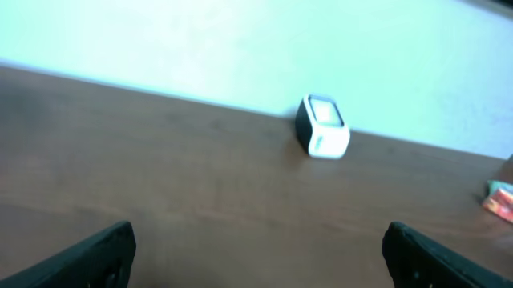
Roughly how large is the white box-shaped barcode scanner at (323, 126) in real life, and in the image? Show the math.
Real span ~ 11.2 cm
Opposite edges: (295, 124), (349, 129)
Apparent span = sqrt((349 - 295)**2 + (129 - 124)**2) = 54 px
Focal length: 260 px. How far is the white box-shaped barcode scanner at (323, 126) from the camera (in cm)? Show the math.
Distance from the camera = focal length * real span / apparent span = 260 * 11.2 / 54 = 53.9 cm
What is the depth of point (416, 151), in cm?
71.3
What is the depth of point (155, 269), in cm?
25.1
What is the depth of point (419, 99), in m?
0.673
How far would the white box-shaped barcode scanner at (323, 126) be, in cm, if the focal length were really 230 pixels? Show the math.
Distance from the camera = focal length * real span / apparent span = 230 * 11.2 / 54 = 47.7 cm
